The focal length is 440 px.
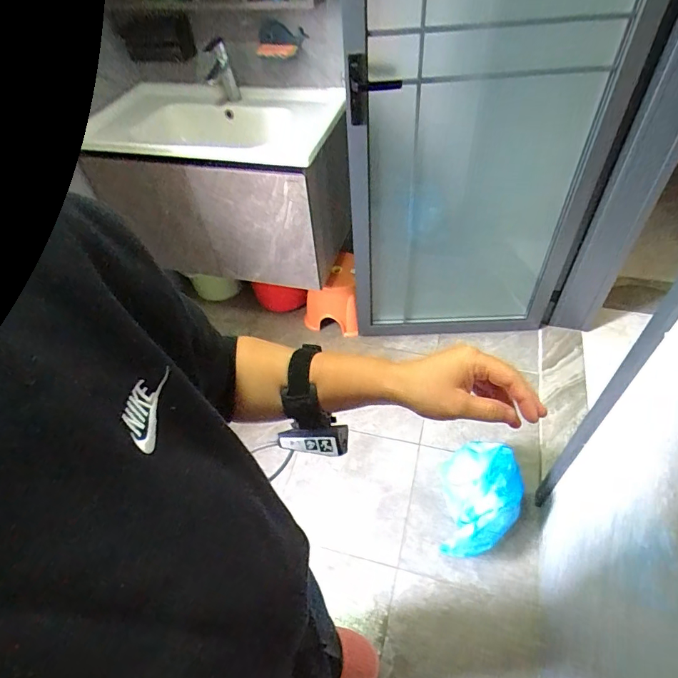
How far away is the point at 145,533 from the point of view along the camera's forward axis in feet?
0.82

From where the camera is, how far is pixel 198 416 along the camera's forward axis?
272 mm

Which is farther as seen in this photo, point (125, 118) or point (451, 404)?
point (125, 118)

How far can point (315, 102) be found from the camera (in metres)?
1.43

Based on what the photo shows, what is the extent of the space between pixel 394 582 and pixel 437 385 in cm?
107.2

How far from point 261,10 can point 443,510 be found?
1587mm

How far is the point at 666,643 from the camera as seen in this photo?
2.059 feet

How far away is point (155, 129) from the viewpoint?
59.56 inches

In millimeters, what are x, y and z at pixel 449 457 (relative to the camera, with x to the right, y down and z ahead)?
(354, 379, 1415)

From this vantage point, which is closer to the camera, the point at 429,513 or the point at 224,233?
the point at 429,513

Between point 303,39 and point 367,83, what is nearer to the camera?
point 367,83

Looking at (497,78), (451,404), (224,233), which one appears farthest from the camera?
(224,233)

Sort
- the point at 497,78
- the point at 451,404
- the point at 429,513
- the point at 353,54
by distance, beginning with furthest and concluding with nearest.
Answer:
the point at 429,513 > the point at 497,78 > the point at 353,54 > the point at 451,404

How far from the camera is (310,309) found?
6.163 ft

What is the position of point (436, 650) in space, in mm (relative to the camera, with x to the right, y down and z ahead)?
(247, 789, 1124)

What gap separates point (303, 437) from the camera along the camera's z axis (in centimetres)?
45.3

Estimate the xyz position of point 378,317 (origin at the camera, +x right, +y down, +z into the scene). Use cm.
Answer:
(16.1, -8.8, 180.0)

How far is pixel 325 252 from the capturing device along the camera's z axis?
1.66m

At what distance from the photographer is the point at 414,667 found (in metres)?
1.10

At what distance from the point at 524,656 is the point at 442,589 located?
236 mm

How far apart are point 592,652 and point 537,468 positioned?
2.015 ft

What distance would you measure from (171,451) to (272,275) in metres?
1.36

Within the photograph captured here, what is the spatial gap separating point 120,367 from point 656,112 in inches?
61.32
